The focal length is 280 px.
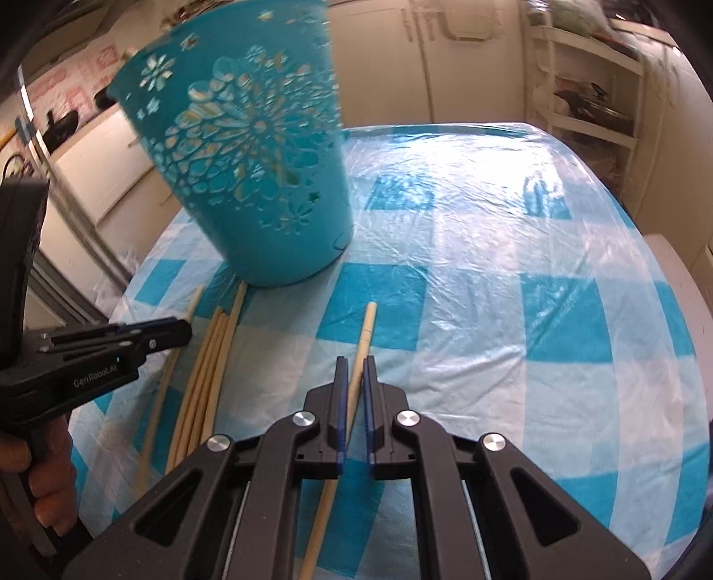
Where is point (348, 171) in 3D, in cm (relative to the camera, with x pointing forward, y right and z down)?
(25.2, -0.8, -12.7)

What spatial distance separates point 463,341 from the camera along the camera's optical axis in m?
0.127

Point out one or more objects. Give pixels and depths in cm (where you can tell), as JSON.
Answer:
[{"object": "blue-and-white checked table", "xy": [535, 268], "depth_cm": 13.9}, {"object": "tall teal cut-out basket", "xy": [259, 179], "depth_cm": 11.3}, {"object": "single chopstick", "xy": [192, 308], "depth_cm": 18.7}, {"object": "open shelf rack", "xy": [579, 112]}]

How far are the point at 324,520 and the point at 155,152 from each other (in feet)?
0.600

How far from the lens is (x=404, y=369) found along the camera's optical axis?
0.126m

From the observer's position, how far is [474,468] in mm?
63

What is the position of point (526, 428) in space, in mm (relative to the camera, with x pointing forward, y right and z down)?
(93, 74, 56)

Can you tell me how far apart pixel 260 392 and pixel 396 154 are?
0.249 meters

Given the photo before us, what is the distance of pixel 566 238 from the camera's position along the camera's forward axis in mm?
144

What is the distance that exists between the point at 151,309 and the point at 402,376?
0.225 metres

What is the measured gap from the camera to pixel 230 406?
0.132 m

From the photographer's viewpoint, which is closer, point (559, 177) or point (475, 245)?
point (475, 245)

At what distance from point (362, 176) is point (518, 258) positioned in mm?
159

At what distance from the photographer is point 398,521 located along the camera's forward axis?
0.273 feet

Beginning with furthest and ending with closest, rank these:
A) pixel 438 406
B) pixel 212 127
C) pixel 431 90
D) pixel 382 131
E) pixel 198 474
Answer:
1. pixel 431 90
2. pixel 382 131
3. pixel 438 406
4. pixel 212 127
5. pixel 198 474

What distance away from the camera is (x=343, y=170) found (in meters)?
0.155

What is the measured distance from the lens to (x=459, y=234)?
17.0cm

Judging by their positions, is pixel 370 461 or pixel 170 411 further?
pixel 170 411
